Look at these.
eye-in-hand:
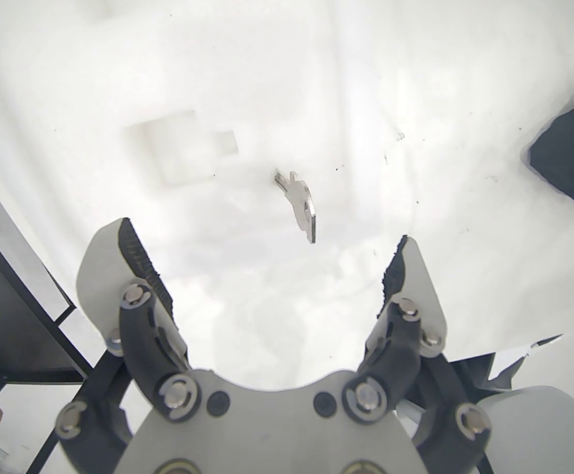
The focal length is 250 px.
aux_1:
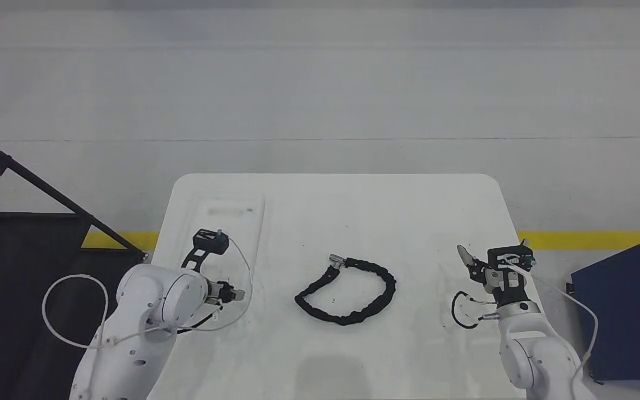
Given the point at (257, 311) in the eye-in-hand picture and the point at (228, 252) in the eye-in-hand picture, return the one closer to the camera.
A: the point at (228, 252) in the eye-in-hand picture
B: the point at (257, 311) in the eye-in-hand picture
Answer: A
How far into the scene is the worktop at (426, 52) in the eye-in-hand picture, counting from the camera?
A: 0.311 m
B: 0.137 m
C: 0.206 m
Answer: B
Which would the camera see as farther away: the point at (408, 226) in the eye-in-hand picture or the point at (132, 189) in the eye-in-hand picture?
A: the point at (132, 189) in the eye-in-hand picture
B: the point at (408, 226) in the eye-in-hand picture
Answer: B
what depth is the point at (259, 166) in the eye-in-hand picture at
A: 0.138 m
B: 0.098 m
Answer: A
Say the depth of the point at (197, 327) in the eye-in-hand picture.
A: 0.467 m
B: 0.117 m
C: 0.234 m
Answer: C
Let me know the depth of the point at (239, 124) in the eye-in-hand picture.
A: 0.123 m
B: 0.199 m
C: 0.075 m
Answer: A
